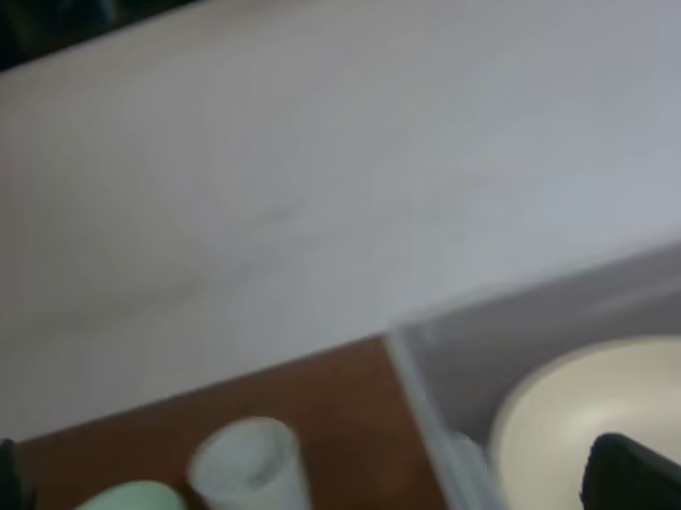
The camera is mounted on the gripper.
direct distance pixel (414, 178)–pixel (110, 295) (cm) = 34.3
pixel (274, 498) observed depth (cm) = 38.5
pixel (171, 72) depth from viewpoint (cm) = 53.6
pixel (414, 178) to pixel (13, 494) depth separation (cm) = 50.6
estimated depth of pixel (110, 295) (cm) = 61.4
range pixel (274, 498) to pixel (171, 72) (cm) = 38.1
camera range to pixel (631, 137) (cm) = 60.0
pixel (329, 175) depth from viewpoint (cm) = 58.4
